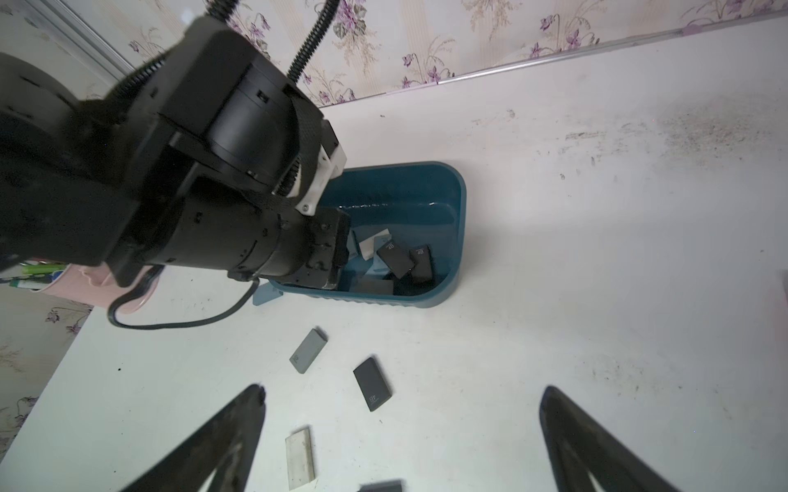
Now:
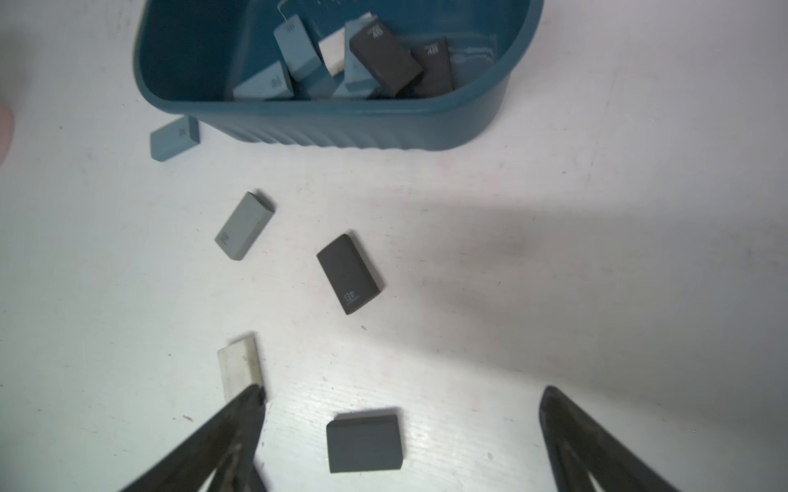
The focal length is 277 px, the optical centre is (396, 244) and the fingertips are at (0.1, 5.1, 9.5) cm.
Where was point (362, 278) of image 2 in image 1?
[380, 386]
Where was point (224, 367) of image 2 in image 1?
[289, 450]
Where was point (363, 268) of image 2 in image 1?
[381, 380]
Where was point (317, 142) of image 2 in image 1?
[355, 301]
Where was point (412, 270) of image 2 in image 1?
[410, 381]
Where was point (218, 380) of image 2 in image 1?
[282, 462]
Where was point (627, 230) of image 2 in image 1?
[530, 357]
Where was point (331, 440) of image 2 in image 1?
out of view
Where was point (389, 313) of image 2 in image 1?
[396, 410]
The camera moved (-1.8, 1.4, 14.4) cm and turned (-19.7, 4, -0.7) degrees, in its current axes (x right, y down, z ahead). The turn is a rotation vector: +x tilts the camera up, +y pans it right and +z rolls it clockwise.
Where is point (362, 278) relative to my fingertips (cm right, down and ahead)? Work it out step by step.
Match in image 1: (380, 386)
Lens distortion: small
With the camera's turn undone = (380, 386) rotated by (19.7, -4, 0.7) degrees = (362, 280)
Shift in y = 280 − 278 = 2 px, too small to triangulate
Depth ≈ 17.9 cm
Right of the camera = (x − centre x) × depth ÷ focal length = (362 − 396) × 17.9 ÷ 277 = -2.2 cm
Down from the camera = (y − centre y) × depth ÷ focal length = (278 − 244) × 17.9 ÷ 277 = 2.2 cm
From the fingertips = (right, down, depth) − fingertips = (-2.2, 2.2, 17.9) − (0.1, 5.1, 9.5) = (-2.3, -2.9, 8.4) cm
Would the fingertips close on that exact spot? no
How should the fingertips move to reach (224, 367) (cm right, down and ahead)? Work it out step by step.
Match in image 1: (289, 450)
Lens distortion: small
With the camera's turn undone = (289, 450) rotated by (19.7, -4, 0.7) degrees = (284, 330)
Shift in x = 284 − 224 = 60 px
Pixels from centre = 284 − 396 = -112 px
Depth = (focal length × move right − pixels from centre × move ahead) ÷ shift = (277 × (-1.8) − (-112) × 14.4) ÷ 60 = (-498.6 − (-1612.8)) ÷ 60 = 1114.2 ÷ 60 = 18.6 cm
Right of the camera ≈ -11.7 cm
Down from the camera ≈ 7.7 cm
From the fingertips = (right, down, depth) − fingertips = (-11.7, 7.7, 18.6) − (0.1, 5.1, 9.5) = (-11.8, 2.6, 9.1) cm
Would the fingertips close on that exact spot? no
